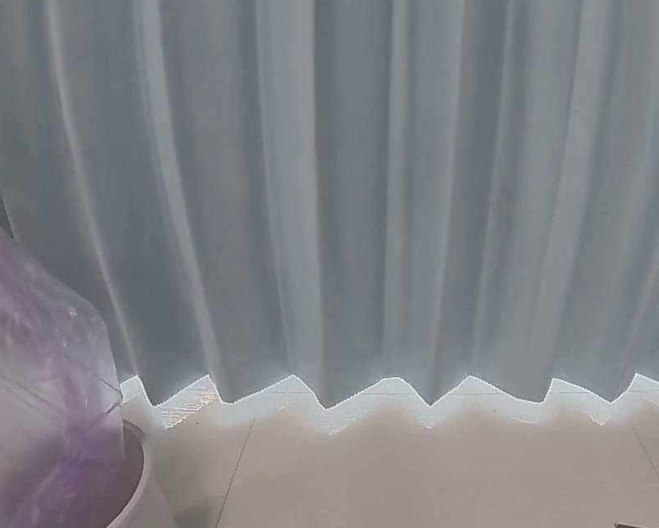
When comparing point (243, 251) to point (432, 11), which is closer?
point (432, 11)

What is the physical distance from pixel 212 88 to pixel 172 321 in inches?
18.04

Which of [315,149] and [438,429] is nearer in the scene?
[315,149]

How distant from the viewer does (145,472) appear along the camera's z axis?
45.8cm

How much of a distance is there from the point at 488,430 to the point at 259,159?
25.50 inches

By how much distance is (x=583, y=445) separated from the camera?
2.151 ft

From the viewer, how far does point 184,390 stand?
984 mm

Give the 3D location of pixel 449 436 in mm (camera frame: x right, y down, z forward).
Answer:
(222, 325, 748)

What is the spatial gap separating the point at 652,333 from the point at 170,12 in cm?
96.7

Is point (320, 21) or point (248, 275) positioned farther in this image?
point (248, 275)

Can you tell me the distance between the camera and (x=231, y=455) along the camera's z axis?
0.781m

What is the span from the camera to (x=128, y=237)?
30.56 inches

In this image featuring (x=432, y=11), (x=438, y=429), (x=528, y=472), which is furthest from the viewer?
(x=438, y=429)

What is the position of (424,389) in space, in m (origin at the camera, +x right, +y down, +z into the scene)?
(0.186, 0.247, 0.813)

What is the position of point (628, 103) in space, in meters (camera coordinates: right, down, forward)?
(0.418, -0.251, 0.518)

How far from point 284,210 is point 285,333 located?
27.9 cm

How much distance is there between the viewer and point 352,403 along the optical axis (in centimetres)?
88.3

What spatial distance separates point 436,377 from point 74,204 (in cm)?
78.8

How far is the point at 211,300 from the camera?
2.562 feet

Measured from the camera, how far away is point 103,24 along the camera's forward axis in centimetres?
64.0

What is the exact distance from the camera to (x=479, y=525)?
553 millimetres

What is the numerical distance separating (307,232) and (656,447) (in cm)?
75.0

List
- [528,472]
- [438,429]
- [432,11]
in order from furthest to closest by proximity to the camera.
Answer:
[438,429] > [528,472] > [432,11]
